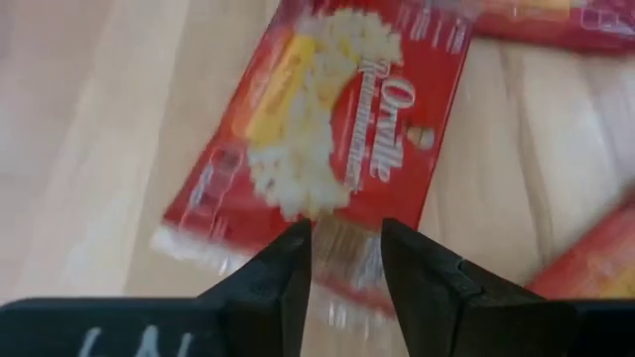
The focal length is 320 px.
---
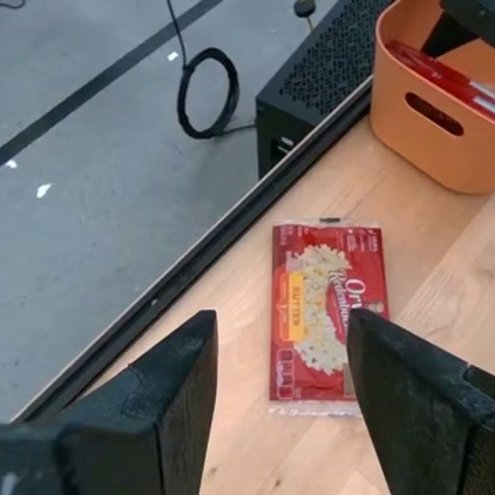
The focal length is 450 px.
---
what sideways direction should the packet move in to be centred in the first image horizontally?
Left.
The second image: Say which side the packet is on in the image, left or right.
Right.
